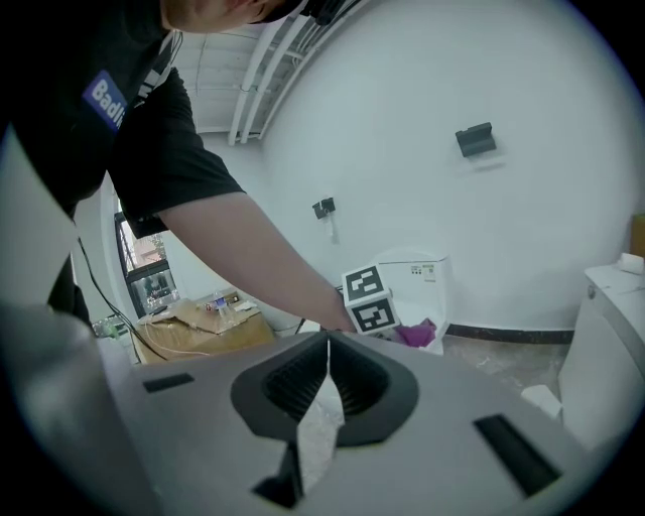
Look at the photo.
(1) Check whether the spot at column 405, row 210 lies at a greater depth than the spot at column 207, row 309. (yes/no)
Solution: No.
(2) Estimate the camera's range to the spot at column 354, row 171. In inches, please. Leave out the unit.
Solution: 39.5
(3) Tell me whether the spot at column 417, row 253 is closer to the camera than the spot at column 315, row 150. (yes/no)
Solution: Yes.
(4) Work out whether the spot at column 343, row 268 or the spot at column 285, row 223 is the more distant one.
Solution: spot at column 285, row 223
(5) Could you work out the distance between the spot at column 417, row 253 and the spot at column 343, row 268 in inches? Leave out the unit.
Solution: 33.1
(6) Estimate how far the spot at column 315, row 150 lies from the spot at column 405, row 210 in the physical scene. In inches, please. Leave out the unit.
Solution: 38.4
